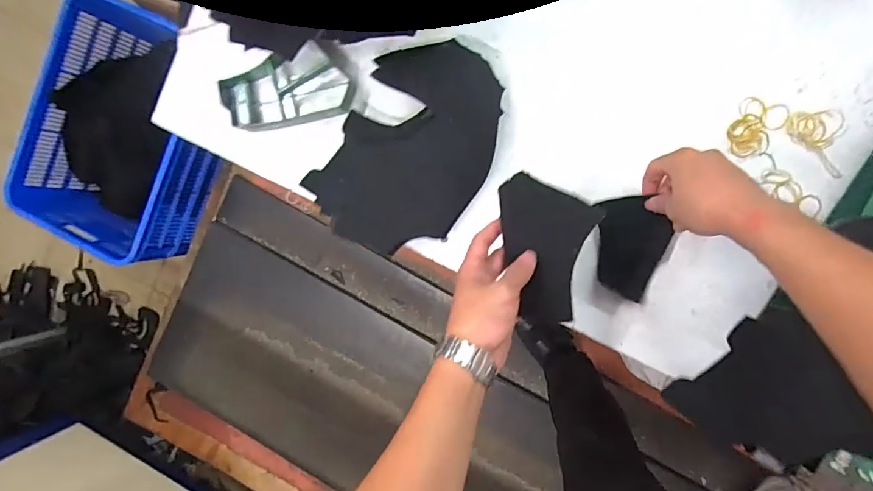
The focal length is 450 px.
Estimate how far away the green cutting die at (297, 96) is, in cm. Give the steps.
Opposite edges: (222, 103), (349, 77)
Real span ~ 16.7 cm
Apparent span = sqrt((349 - 222)**2 + (103 - 77)**2) = 130 px
Distance = focal length * real span / apparent span = 450 * 16.7 / 130 = 57.8 cm
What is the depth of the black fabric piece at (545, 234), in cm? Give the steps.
Opposite edges: (546, 184), (546, 324)
Real span ~ 14.4 cm
Apparent span = 324 - 184 = 140 px
Distance = focal length * real span / apparent span = 450 * 14.4 / 140 = 46.3 cm
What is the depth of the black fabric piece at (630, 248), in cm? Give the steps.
Opposite edges: (635, 195), (635, 302)
Real span ~ 12.6 cm
Apparent span = 302 - 195 = 107 px
Distance = focal length * real span / apparent span = 450 * 12.6 / 107 = 53.0 cm
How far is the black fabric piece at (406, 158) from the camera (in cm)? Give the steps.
Opposite edges: (474, 51), (354, 242)
Real span ~ 27.5 cm
Apparent span = sqrt((474 - 354)**2 + (242 - 51)**2) = 226 px
Distance = focal length * real span / apparent span = 450 * 27.5 / 226 = 54.8 cm
